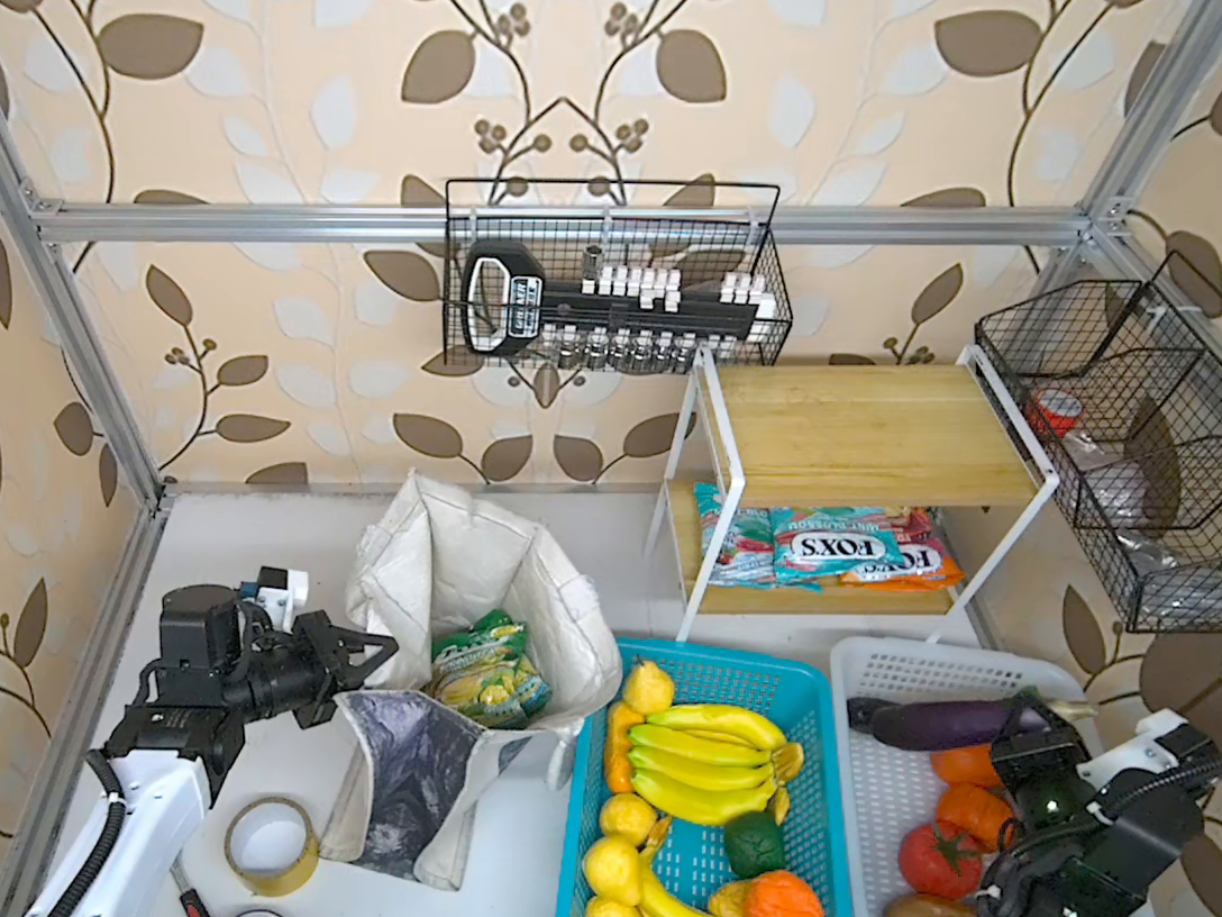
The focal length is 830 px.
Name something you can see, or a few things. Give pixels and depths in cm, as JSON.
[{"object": "white canvas tote bag", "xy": [507, 650], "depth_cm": 91.6}, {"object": "orange mango", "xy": [621, 716], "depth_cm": 93.6}, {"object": "teal plastic basket", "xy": [791, 684], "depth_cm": 91.2}, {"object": "yellow tape roll", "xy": [292, 882], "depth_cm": 86.8}, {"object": "white wooden two-tier shelf", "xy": [792, 488], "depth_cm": 77.5}, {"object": "orange fruit", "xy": [782, 908], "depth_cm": 75.7}]
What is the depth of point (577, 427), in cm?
118.4
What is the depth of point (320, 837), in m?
0.90
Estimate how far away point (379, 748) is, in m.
0.72
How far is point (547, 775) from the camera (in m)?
0.76
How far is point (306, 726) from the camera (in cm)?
75.7
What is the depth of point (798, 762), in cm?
84.9
